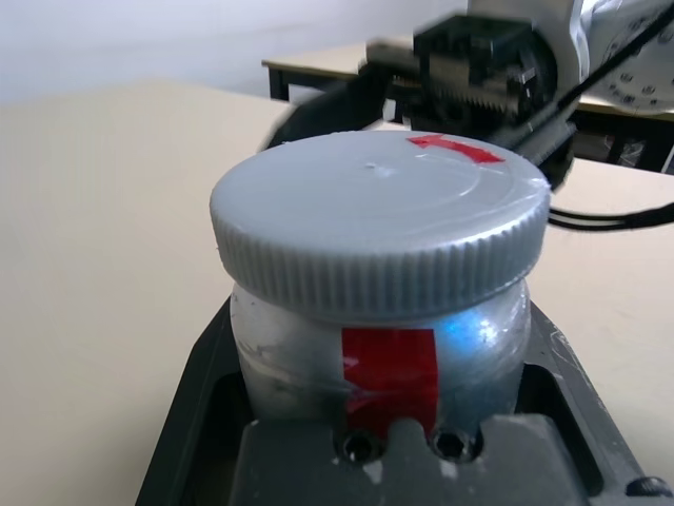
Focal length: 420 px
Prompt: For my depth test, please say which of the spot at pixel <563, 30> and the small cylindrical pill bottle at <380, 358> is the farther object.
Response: the spot at pixel <563, 30>

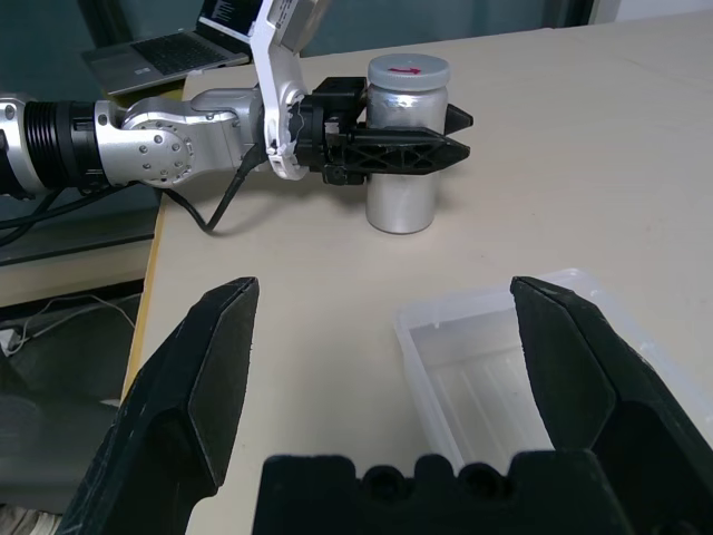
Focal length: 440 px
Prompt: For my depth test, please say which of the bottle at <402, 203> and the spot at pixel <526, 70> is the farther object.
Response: the spot at pixel <526, 70>

